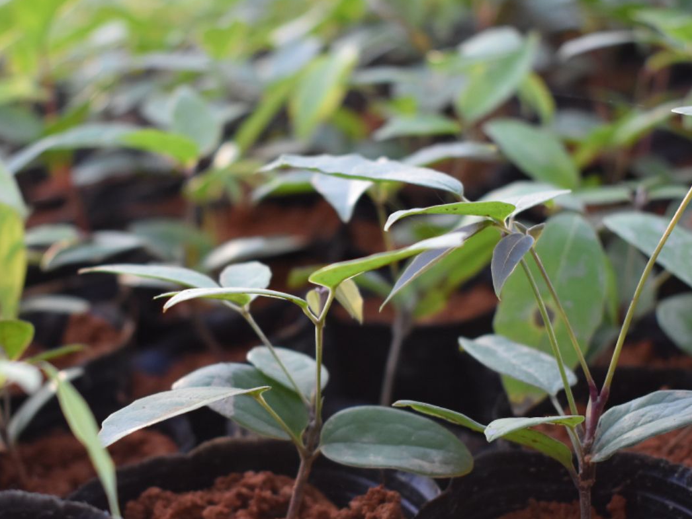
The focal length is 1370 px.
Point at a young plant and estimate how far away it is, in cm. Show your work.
Pixel: (294, 380)
Endpoints: (98, 270), (468, 452)
Apparent size = sqrt((468 - 98)^2 + (452 - 270)^2) = 412 px
Real size ≈ 12.5 cm
Distance = focal length * real size / apparent size = 1370 * 12.5 / 412 = 41.6 cm
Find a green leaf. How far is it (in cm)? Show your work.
Pixel: (369, 171)
Endpoints: (264, 166), (462, 187)
Apparent size = sqrt((462 - 264)^2 + (187 - 166)^2) = 199 px
Real size ≈ 6.0 cm
Distance = focal length * real size / apparent size = 1370 * 6.0 / 199 = 41.3 cm
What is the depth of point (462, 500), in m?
0.436
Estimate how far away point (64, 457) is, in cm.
53.9
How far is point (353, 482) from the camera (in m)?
0.463
